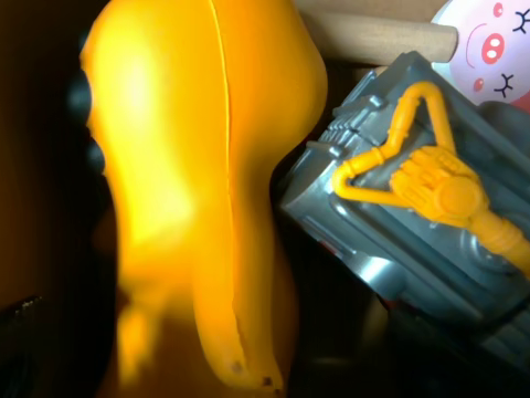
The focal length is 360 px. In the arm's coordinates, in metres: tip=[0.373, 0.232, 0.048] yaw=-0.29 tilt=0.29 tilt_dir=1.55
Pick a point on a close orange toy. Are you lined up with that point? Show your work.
Close orange toy: at (203, 67)
Going straight down, the gripper lands at: (215, 329)
Gap right in the image ≈ -0.003 m
Gap up in the image ≈ 0.066 m
Image right, in the arm's axes = (cos(yaw), sin(yaw)) = (cos(-0.29), sin(-0.29)) = (0.958, -0.286)
Image up, in the arm's axes = (-sin(yaw), cos(yaw)) = (0.286, 0.958)
Move = gap right × image right + gap up × image up = -0.003 × (0.958, -0.286) + 0.066 × (0.286, 0.958) = (0.016, 0.064) m
Goal = tip + move = (0.373, 0.232) + (0.016, 0.064) = (0.389, 0.296) m
Length of the move = √(0.016² + 0.064²) = 0.066 m
Lined up (within 0.02 m)? 0.066 ≥ 0.02, so no
